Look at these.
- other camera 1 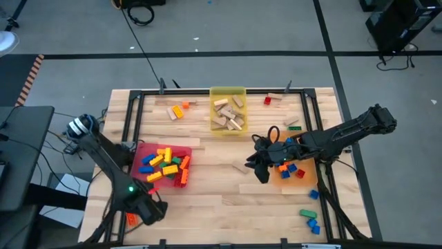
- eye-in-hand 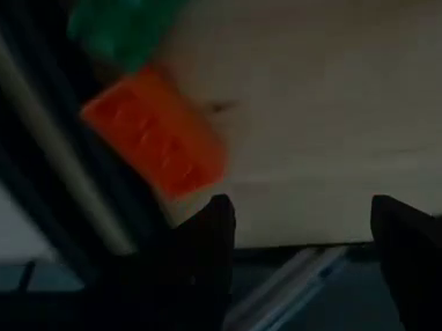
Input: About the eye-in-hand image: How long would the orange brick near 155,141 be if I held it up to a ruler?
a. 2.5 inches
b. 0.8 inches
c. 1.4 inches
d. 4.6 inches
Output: a.
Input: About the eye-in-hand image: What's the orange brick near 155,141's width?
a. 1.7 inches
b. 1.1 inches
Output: a.
